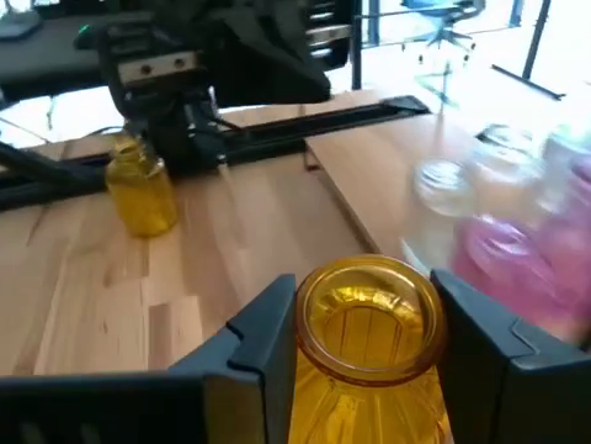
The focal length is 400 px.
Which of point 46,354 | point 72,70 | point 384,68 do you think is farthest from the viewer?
point 384,68

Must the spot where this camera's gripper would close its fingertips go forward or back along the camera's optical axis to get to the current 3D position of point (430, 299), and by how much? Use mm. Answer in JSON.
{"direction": "back", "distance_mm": 20}

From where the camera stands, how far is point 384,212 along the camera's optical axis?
382 mm

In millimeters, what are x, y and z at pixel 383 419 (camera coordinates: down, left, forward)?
(42, -19, 83)

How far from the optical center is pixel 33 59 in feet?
2.650

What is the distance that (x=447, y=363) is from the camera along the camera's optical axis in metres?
0.081

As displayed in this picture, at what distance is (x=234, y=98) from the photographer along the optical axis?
0.833 ft

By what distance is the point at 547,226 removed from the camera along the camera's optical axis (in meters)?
0.249

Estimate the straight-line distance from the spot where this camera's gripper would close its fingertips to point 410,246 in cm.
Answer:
24.0

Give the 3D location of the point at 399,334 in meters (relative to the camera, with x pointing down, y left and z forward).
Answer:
(0.024, -0.022, 0.085)

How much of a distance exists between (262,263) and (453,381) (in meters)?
0.334

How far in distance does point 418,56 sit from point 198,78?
11.635 feet

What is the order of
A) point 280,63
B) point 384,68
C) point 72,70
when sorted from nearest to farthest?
point 280,63, point 72,70, point 384,68

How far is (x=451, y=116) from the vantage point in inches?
21.16

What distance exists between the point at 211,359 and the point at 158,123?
48.3 cm

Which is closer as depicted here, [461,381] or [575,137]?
[461,381]

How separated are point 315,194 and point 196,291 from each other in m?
0.189

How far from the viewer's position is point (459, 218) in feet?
0.872

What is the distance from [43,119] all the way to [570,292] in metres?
0.836

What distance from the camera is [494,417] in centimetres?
6.2

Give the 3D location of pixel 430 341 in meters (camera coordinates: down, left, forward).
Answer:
(0.025, -0.029, 0.084)

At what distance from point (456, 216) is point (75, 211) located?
1.460ft

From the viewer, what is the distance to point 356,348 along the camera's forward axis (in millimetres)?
86

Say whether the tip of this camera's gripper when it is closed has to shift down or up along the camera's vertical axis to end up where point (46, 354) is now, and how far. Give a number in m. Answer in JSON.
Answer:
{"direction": "down", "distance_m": 0.091}

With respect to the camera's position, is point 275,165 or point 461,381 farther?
point 275,165

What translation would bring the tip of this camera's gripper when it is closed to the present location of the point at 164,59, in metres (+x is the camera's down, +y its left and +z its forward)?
(-0.111, 0.093, 0.125)
